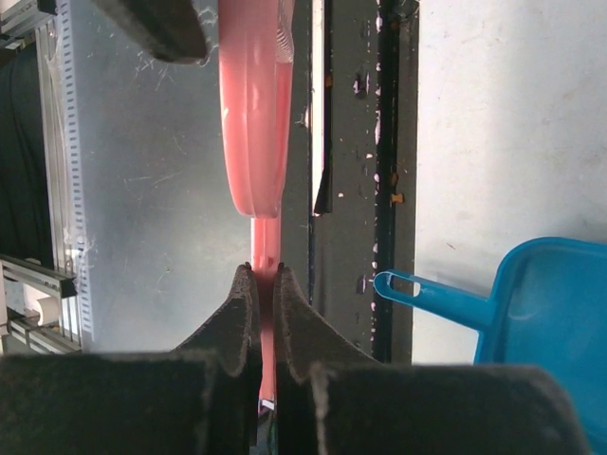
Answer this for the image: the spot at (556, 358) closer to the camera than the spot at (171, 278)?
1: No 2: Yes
2
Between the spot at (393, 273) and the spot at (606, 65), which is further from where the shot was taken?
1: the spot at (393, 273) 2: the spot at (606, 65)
1
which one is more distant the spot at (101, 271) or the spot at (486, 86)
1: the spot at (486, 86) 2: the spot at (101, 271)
2
